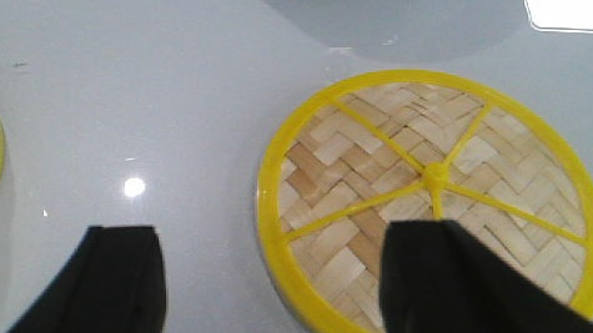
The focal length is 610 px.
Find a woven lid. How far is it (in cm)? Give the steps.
Location: (387, 147)
Edges: (268, 261), (580, 162)
Size in pixels = √((580 - 268)² + (261 - 162)²) = 327 px
Actual size ≈ 21.9 cm
Distance from the camera = focal length × actual size / size in pixels = 610 × 21.9 / 327 = 40.9 cm
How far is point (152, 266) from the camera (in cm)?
9.9
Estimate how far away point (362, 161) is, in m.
0.402
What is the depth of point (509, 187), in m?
0.387
